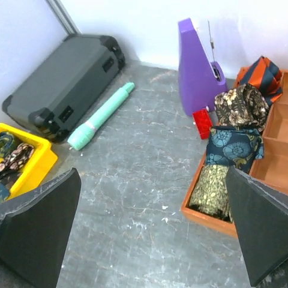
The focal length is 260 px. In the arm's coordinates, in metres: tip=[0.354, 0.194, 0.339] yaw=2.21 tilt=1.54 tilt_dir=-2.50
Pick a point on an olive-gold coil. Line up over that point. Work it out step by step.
Olive-gold coil: at (213, 189)
Spot straight below the gripper: (219, 278)
Gap right in the image ≈ 0.016 m (as if seen from straight overhead; perspective puts the point's pixel left of the landing spot)
Gap up in the image ≈ 0.107 m
Image right, in the arm's axes = (cos(yaw), sin(yaw)) = (cos(2.21), sin(2.21)) = (-0.597, 0.803)
Image up, in the arm's axes = (-sin(yaw), cos(yaw)) = (-0.803, -0.597)
Move = gap right × image right + gap up × image up = 0.016 × (-0.597, 0.803) + 0.107 × (-0.803, -0.597) = (-0.095, -0.051) m
Target = tip + move = (0.354, 0.194) + (-0.095, -0.051) = (0.259, 0.143) m
Distance to move = √((-0.095)² + (-0.051)²) = 0.108 m
Lined up before moving (within 0.02 m)? 0.108 ≥ 0.02, so no
